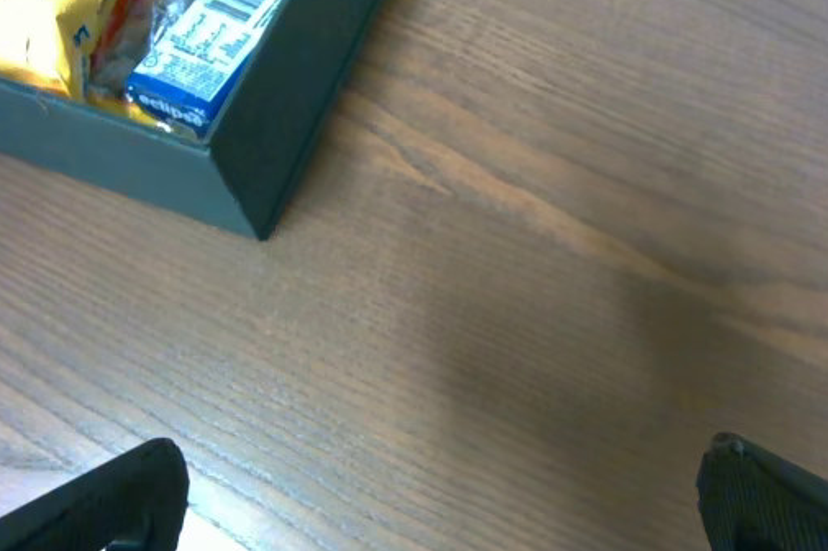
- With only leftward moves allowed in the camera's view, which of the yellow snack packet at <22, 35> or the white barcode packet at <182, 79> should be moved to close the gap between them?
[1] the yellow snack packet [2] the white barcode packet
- [2]
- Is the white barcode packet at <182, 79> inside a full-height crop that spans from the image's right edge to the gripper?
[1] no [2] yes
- [1]
